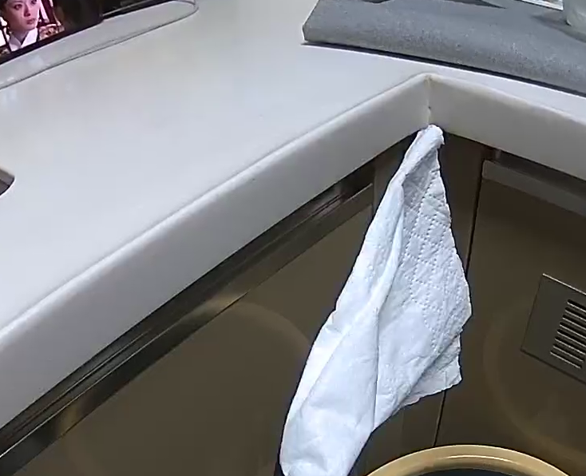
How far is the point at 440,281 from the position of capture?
165 mm

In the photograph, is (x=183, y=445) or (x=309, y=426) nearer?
(x=309, y=426)

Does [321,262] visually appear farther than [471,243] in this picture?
No

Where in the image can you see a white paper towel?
(386, 314)

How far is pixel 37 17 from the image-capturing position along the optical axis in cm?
55.8

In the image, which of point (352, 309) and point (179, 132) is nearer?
point (352, 309)

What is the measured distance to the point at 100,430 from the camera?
0.279 meters

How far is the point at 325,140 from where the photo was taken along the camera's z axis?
329 millimetres

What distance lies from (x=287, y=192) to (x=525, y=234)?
20.7 centimetres

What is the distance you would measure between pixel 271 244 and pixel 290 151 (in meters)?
0.058

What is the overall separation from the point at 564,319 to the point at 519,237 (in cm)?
7.7

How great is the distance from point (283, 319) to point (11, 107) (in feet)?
0.893

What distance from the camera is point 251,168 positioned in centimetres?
29.6

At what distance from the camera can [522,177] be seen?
0.402m

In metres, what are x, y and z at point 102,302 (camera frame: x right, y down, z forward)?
(-0.082, 0.026, 0.244)

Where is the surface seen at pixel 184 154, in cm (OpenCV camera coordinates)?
(-5.8, -4.6, 31.6)

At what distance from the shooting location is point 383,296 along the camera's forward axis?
0.452 ft

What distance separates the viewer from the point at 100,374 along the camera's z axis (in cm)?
26.8
